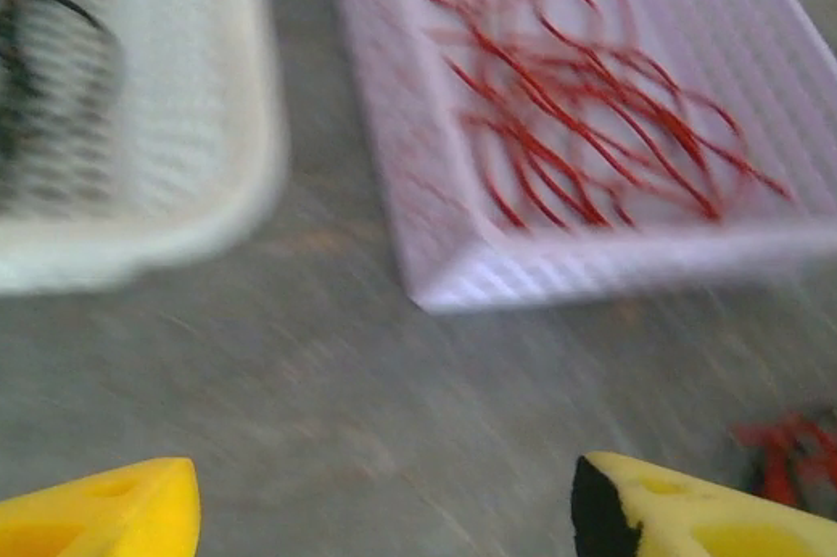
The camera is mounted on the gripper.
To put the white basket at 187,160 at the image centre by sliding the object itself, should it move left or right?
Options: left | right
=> right
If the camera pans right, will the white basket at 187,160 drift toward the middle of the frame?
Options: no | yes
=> no
